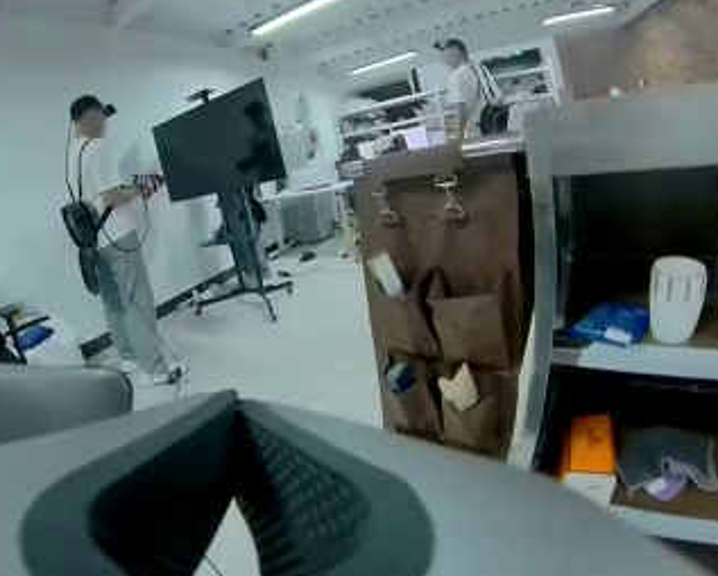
(1) Ranking the surface at (413, 12) and the surface at (454, 275) by distance from the camera, which comes out farther?
Solution: the surface at (413, 12)
(2) Work out how far the surface at (238, 69) is from the surface at (463, 447). No need to be exact.
Solution: 405 centimetres
(3) Out of the surface at (295, 14) and the pocket panel, which is closer in?
Solution: the pocket panel
